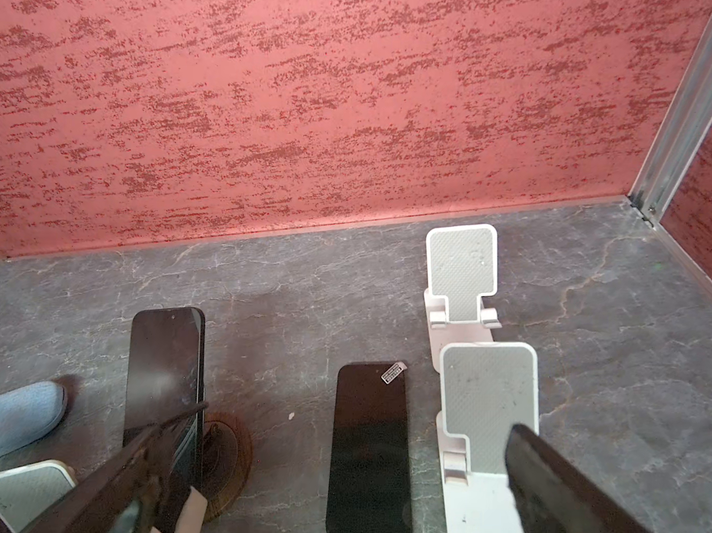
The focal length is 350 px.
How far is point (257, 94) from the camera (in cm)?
45.9
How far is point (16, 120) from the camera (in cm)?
51.0
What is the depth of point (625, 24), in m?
0.387
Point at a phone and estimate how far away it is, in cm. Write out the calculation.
Location: (368, 503)
Edge pixels: (331, 455), (408, 455)
Span in pixels = 408 - 331 = 77 px
Real span: about 7.1 cm
Distance = focal length * real span / span in pixels = 350 * 7.1 / 77 = 32.3 cm
